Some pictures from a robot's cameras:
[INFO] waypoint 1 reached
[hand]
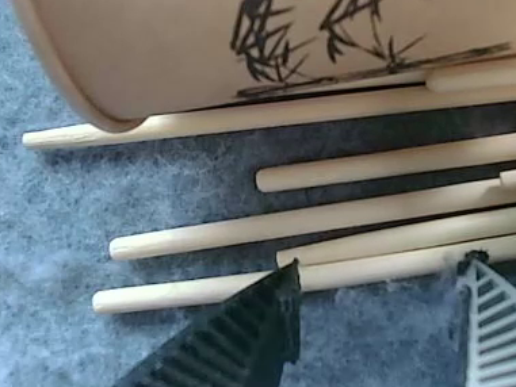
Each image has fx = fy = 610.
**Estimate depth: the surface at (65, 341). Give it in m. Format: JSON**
{"answer_m": 0.155}

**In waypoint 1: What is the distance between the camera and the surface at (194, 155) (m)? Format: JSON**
{"answer_m": 0.151}

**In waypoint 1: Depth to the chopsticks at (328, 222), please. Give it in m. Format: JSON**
{"answer_m": 0.136}

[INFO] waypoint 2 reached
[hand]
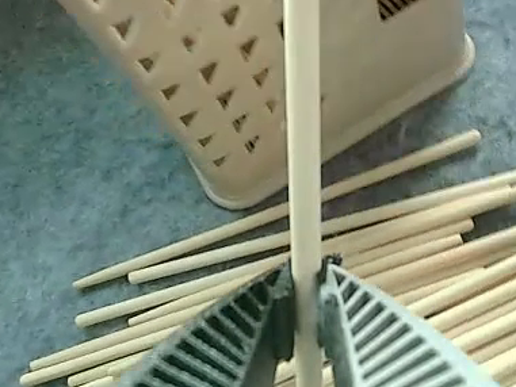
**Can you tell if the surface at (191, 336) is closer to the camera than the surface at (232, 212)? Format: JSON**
{"answer": true}

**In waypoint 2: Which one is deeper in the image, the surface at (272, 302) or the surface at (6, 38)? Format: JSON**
{"answer": "surface at (6, 38)"}

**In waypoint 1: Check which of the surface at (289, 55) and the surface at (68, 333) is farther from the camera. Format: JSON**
{"answer": "surface at (68, 333)"}

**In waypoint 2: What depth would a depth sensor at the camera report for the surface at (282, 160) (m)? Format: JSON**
{"answer_m": 0.269}

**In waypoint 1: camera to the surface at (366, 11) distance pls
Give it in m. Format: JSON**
{"answer_m": 0.089}

